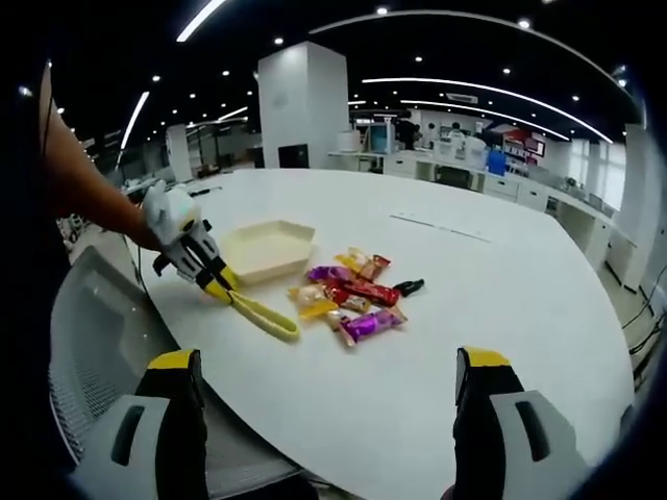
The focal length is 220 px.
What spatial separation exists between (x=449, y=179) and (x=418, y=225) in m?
3.011

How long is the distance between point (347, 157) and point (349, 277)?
11.067 feet

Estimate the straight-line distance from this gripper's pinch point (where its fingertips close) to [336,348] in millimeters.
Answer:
131

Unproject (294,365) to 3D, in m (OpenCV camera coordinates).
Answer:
(-0.039, 0.125, 0.226)

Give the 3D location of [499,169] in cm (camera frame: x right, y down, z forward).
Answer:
(184.5, -93.2, 171.6)

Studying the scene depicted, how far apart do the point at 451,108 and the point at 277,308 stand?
7389 millimetres

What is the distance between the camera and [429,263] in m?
0.393

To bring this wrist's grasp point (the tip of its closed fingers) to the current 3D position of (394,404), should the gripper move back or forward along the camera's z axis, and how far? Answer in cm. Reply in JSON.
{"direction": "forward", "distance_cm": 4.9}

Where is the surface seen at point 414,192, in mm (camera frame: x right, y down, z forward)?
(356, -265, 849)

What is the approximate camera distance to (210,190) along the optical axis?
3.617 feet

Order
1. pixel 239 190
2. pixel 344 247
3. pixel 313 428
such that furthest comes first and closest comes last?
pixel 239 190 → pixel 344 247 → pixel 313 428

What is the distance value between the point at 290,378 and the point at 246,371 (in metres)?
0.053

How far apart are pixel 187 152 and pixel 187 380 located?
6.628 m

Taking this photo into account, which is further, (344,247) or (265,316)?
(344,247)

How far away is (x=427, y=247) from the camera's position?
17.55 inches

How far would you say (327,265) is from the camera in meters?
0.402

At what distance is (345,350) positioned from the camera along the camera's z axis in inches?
9.55

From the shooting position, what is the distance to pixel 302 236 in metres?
0.477

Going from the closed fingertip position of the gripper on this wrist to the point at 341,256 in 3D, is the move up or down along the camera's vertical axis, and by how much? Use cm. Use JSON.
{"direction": "up", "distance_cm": 5.3}

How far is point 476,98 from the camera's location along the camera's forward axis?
12.177 ft

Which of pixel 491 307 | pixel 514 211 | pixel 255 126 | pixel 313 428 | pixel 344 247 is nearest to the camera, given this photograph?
pixel 313 428

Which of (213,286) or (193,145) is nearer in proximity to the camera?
(213,286)

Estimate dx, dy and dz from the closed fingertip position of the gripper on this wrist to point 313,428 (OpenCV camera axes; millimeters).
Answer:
(-26, 108, 32)

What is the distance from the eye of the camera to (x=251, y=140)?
17.281ft

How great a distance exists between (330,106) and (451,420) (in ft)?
11.647

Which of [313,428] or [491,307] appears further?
[491,307]

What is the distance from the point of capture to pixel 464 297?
30.1 cm
